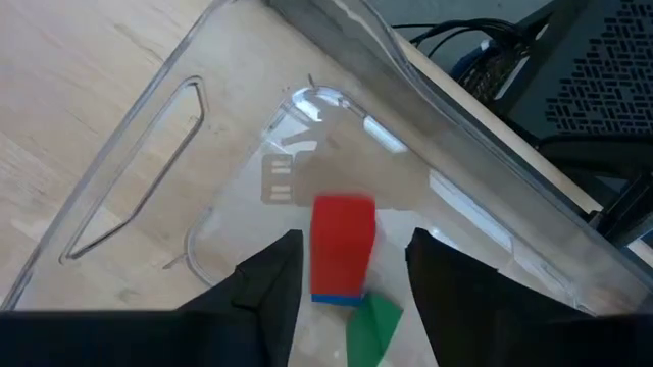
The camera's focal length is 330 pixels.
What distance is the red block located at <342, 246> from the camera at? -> 17.9 cm.
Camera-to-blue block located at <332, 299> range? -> It's about 19.9 cm away.
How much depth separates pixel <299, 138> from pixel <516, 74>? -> 30.0 cm behind.
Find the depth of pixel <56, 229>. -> Estimated at 20.9 cm.
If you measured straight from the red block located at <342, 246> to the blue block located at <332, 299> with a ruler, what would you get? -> Around 4.1 cm.
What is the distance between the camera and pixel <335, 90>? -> Around 19.3 cm.
